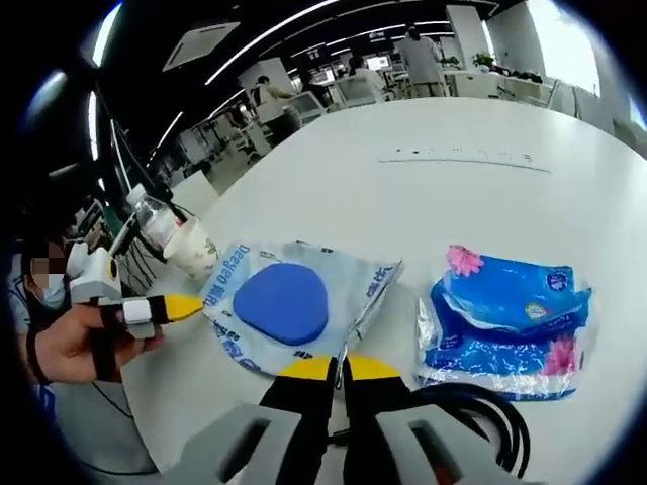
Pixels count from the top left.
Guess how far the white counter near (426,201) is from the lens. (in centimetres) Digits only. 22.3
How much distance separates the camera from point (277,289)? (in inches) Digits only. 7.6
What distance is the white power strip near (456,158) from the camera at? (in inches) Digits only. 10.3
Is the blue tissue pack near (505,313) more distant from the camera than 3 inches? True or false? True.
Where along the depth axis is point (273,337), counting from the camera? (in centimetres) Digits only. 16.6
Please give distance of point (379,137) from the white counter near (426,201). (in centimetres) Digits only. 26.2
